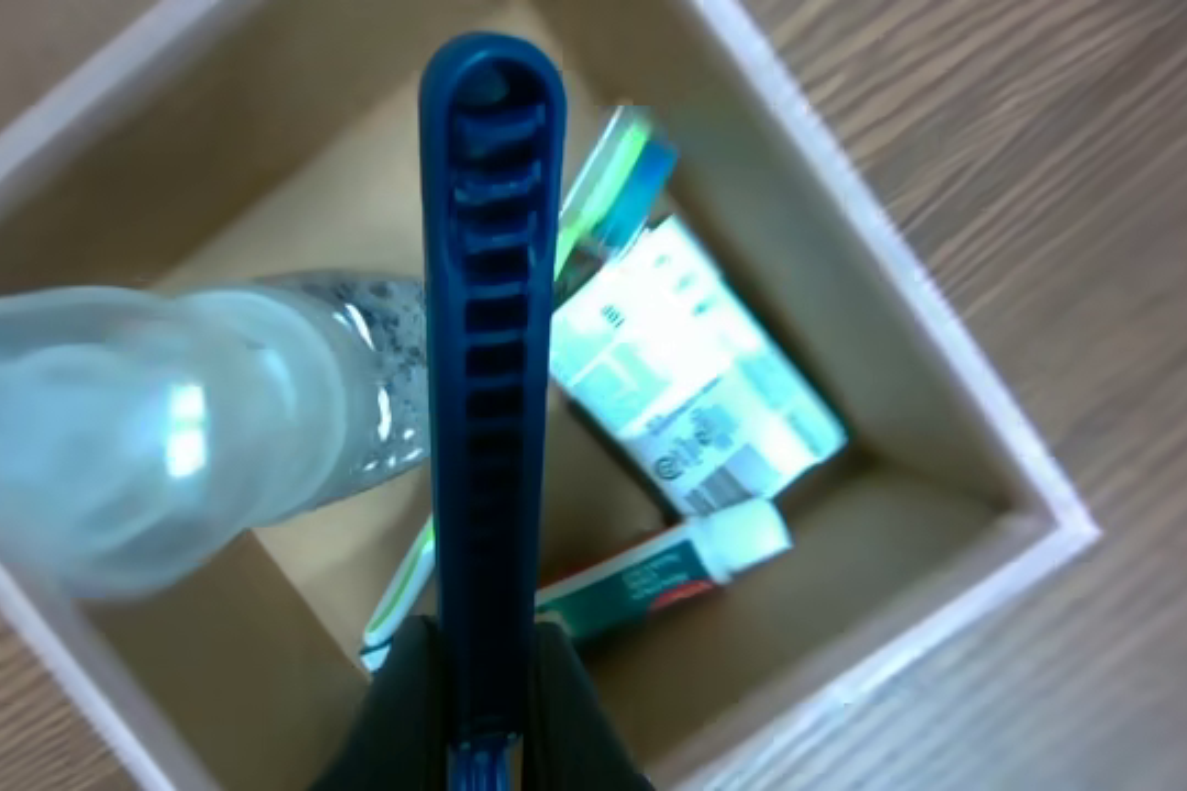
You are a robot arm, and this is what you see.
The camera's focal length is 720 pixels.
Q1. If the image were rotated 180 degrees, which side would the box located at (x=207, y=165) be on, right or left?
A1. Right.

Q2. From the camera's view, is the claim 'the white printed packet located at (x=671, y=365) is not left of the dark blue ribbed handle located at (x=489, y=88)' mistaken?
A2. No.

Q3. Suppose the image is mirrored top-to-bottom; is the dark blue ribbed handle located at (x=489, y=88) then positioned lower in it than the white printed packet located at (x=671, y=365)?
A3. Yes.

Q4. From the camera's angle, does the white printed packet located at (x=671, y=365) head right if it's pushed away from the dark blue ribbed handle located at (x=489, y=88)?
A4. Yes.

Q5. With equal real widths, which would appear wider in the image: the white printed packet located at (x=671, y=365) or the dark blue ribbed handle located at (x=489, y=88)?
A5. The dark blue ribbed handle.

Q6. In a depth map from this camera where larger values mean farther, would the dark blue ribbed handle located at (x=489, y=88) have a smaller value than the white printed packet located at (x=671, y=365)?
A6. Yes.

